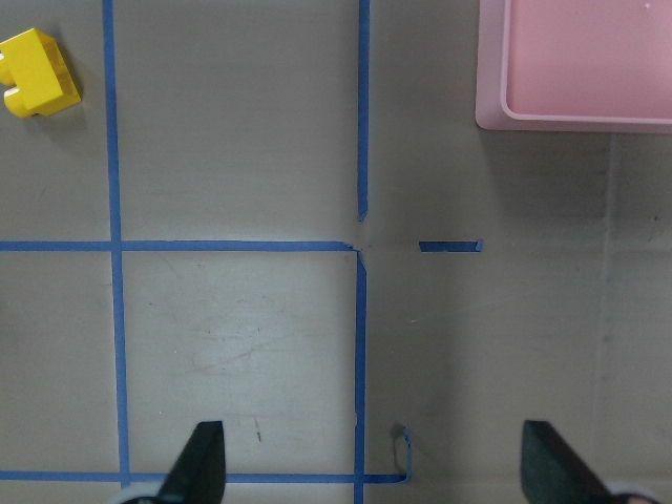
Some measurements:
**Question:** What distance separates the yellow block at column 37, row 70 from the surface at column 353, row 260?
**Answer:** 33.2 centimeters

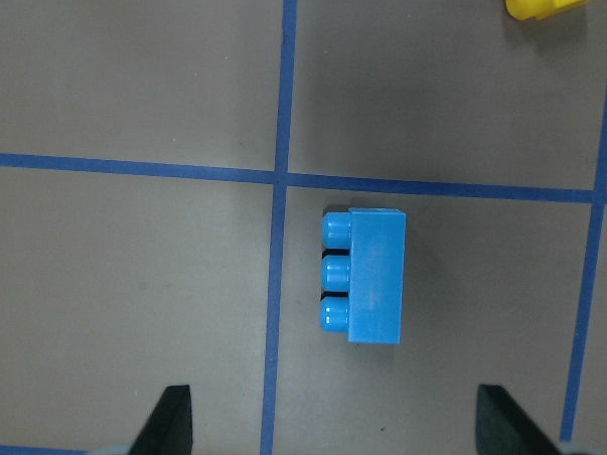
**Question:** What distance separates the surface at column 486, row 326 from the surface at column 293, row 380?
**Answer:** 15.8 centimeters

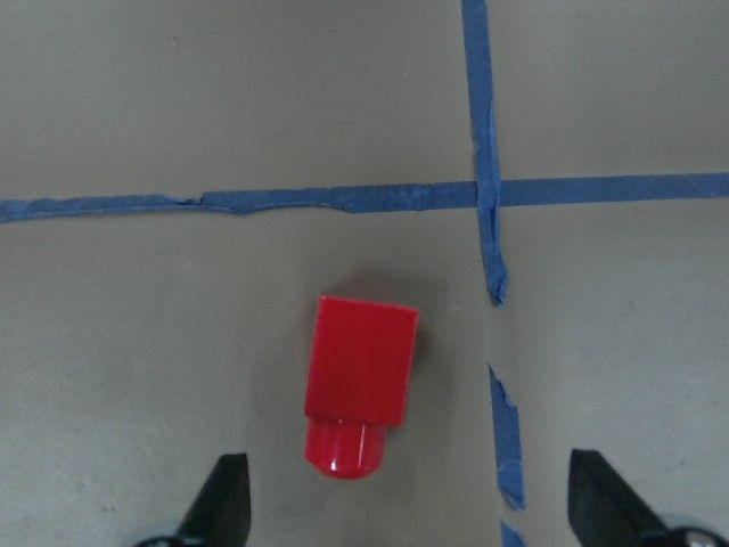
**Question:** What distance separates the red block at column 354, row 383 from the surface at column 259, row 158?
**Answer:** 8.8 centimeters

